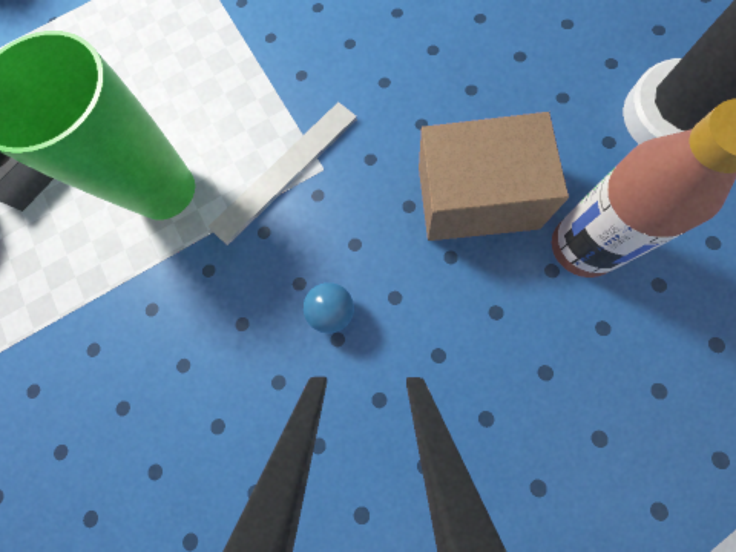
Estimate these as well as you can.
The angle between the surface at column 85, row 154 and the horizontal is 87 degrees.
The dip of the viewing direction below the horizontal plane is 75 degrees.
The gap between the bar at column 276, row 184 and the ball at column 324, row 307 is 9.2 centimeters.
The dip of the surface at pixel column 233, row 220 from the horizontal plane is 1 degree.
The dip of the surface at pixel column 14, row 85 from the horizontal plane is 88 degrees.
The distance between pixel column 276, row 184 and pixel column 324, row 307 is 13.4 centimeters.
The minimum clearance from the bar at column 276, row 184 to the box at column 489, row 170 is 7.7 centimeters.
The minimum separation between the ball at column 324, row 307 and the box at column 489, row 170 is 8.0 centimeters.
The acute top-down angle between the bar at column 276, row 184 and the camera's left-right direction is 46 degrees.
